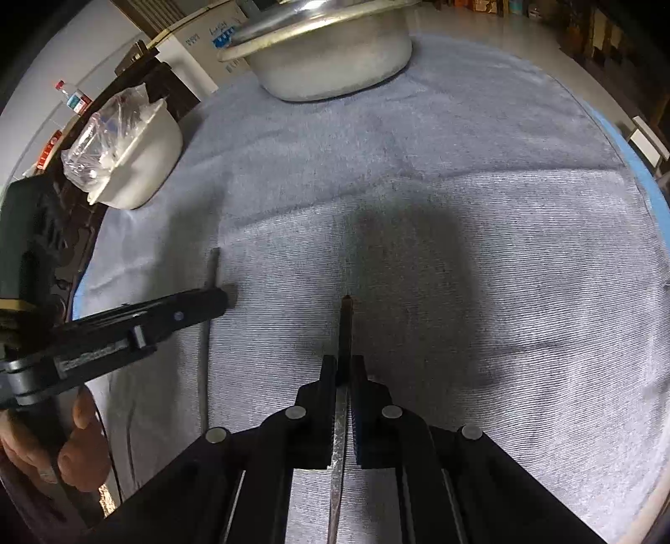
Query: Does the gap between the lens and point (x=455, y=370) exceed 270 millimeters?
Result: No
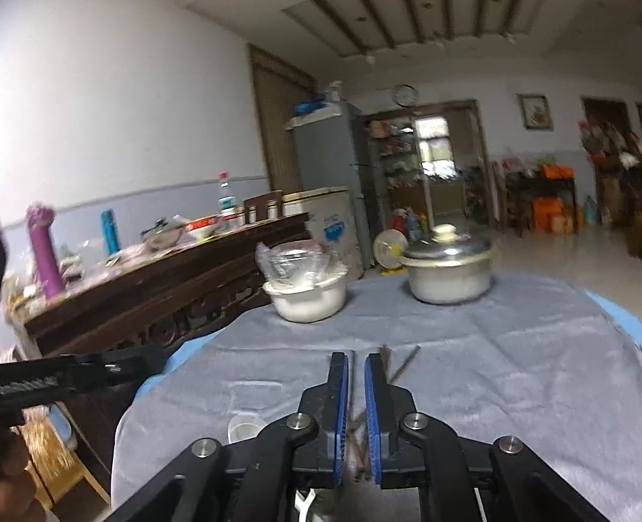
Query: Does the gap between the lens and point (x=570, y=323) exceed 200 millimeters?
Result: Yes
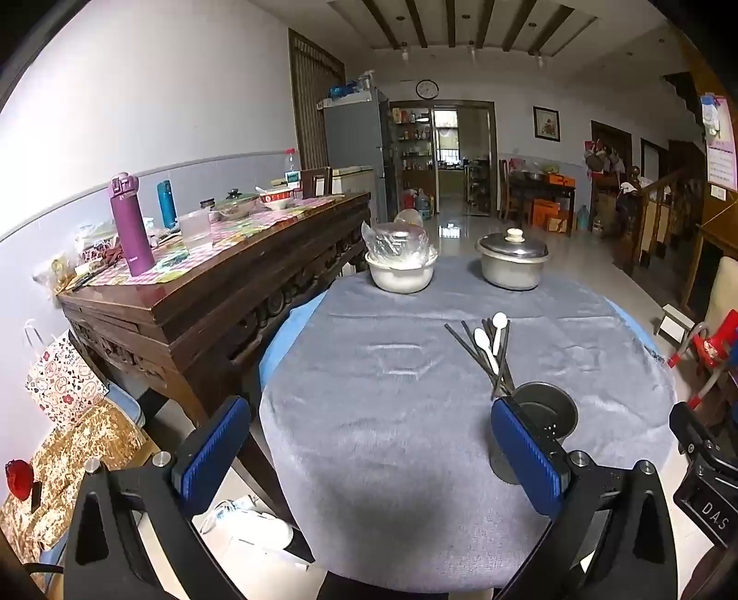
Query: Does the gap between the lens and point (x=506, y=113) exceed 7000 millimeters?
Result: No
